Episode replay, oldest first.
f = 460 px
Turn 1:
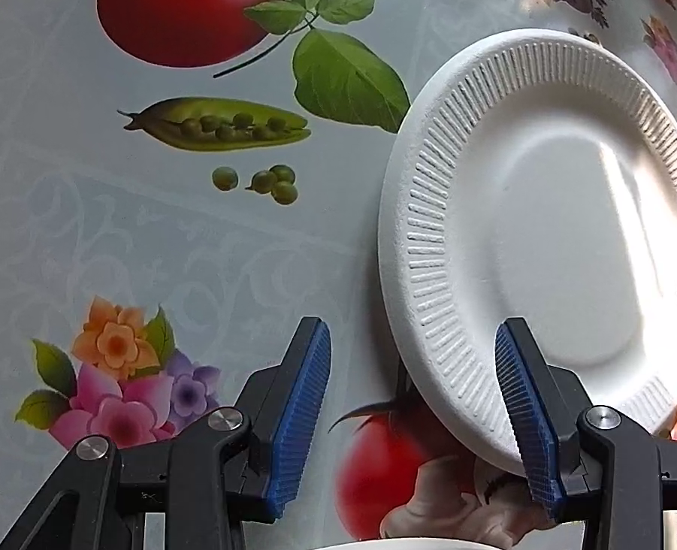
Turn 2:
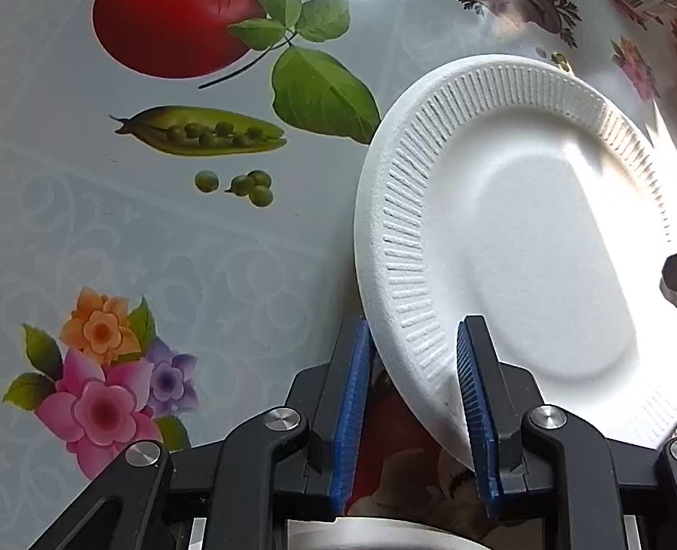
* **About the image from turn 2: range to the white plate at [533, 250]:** 6.3 inches
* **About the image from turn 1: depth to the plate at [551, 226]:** 6.3 inches
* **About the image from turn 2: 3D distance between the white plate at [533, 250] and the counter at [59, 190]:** 6.5 inches
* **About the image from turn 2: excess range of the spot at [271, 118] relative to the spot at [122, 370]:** 1.1 inches
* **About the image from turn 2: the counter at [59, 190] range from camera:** 4.8 inches
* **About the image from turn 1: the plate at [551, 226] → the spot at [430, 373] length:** 3.1 inches
